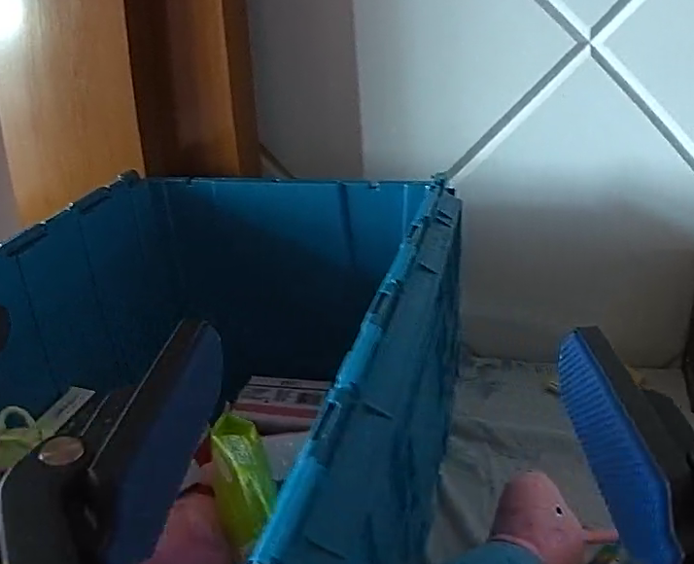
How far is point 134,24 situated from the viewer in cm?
67.0

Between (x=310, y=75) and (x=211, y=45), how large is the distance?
0.150 meters

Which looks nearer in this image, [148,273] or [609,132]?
[609,132]

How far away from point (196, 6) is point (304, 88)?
0.191 meters

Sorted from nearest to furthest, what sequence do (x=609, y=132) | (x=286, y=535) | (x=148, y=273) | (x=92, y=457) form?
(x=92, y=457), (x=286, y=535), (x=609, y=132), (x=148, y=273)

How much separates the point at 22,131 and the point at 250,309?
453 mm

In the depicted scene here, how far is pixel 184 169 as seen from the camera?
30.53 inches

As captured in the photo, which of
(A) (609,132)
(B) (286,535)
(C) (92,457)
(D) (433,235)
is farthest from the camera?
(A) (609,132)

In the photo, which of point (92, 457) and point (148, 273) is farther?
point (148, 273)

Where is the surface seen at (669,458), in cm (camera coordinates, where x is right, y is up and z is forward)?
(5.0, -3.0, 8.2)

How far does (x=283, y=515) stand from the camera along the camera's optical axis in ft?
0.761

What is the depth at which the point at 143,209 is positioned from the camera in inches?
28.48

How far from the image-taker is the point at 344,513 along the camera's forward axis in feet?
0.830

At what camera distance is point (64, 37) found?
698mm

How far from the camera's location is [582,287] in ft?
2.535

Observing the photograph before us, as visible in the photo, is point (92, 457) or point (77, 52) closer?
point (92, 457)

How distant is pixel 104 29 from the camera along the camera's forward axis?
2.198ft

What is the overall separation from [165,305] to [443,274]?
0.428 m

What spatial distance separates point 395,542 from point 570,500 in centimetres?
34.1

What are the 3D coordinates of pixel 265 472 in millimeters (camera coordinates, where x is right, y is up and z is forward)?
(-58, -137, 411)

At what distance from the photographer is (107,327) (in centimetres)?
66.0

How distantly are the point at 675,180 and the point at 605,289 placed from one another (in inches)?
7.00

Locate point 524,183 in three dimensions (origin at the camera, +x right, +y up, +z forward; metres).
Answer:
(0.228, 0.123, 0.738)
